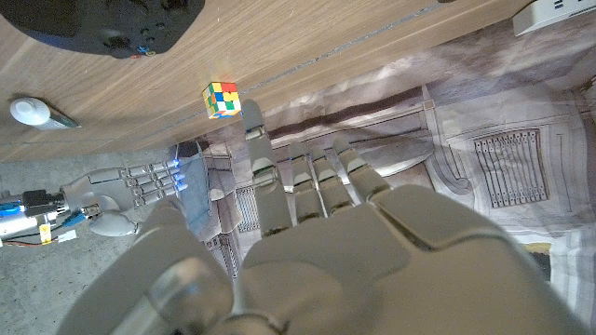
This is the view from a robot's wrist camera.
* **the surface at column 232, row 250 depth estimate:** 1.013m
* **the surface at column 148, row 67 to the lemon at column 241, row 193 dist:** not in view
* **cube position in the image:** column 222, row 99
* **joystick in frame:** YES
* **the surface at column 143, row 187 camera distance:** 0.450m
